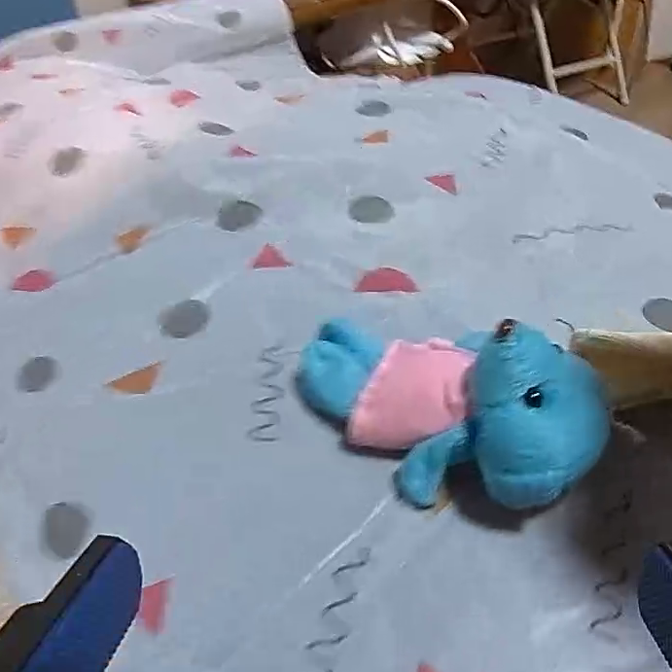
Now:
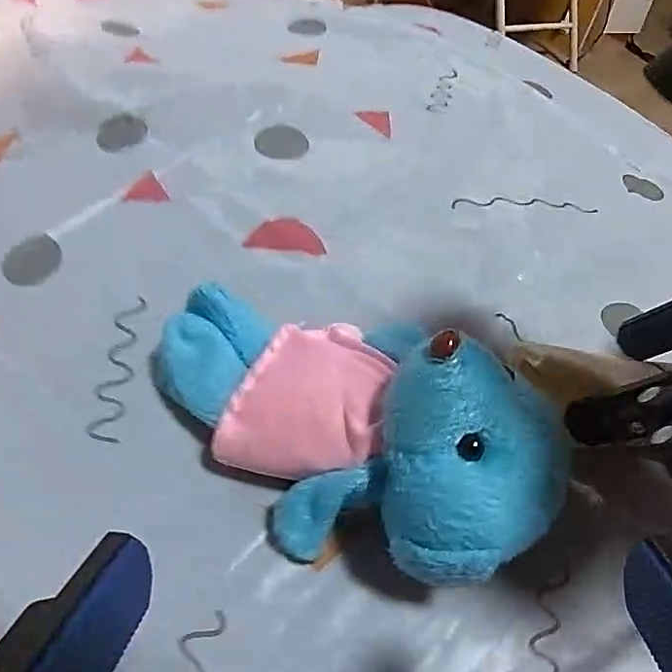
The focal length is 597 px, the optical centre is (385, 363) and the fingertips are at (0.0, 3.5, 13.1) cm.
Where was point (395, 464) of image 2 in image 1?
[480, 418]
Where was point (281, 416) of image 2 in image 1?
[398, 403]
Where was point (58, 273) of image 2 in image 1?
[209, 326]
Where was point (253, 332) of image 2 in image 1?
[370, 349]
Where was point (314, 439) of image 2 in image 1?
[424, 414]
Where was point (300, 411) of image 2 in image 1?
[412, 397]
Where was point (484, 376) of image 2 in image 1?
[536, 346]
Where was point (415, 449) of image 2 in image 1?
[493, 403]
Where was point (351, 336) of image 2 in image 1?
[445, 343]
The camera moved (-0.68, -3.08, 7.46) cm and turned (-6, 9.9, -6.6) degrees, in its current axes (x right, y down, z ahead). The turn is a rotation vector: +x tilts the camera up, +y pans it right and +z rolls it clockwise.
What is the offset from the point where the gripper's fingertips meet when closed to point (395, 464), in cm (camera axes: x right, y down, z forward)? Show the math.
Match in image 1: (480, 418)
Lens distortion: small
Without the rotation = (480, 418) rotated by (6, -9.9, 6.6) degrees = (373, 360)
Disparity in y = 360 - 464 = -104 px
Pixels from centre = 360 - 363 = -3 px
Depth = (focal length × move down - pixels from centre × move ahead) / disparity = (597 × (-3.08) - (-3) × 7.46) / (-104) = (-1838.76 - (-22.38)) / (-104) = -1816.38 / (-104) = 17.5 cm
Right of the camera = (x - centre x) × depth / focal length = (395 - 385) × 17.5 / 597 = 0.3 cm
Down from the camera = (y - centre y) × depth / focal length = (464 - 363) × 17.5 / 597 = 3.0 cm
From the fingertips = (right, down, depth) - fingertips = (0.3, 3.0, 17.5) - (0.0, 3.5, 13.1) = (0.3, -0.5, 4.4) cm
Would the fingertips close on that exact spot? no
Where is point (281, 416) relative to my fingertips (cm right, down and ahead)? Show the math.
Match in image 1: (398, 403)
Lens distortion: small
Without the rotation = (398, 403) rotated by (6, -9.9, 6.6) degrees = (293, 336)
Disparity in y = 336 - 416 = -80 px
Pixels from centre = 336 - 363 = -27 px
Depth = (focal length × move down - pixels from centre × move ahead) / disparity = (597 × (-3.08) - (-27) × 7.46) / (-80) = (-1838.76 - (-201.42)) / (-80) = -1637.34 / (-80) = 20.5 cm
Right of the camera = (x - centre x) × depth / focal length = (281 - 385) × 20.5 / 597 = -3.6 cm
Down from the camera = (y - centre y) × depth / focal length = (416 - 363) × 20.5 / 597 = 1.8 cm
From the fingertips = (right, down, depth) - fingertips = (-3.6, 1.8, 20.5) - (0.0, 3.5, 13.1) = (-3.6, -1.7, 7.4) cm
Would the fingertips close on that exact spot? no
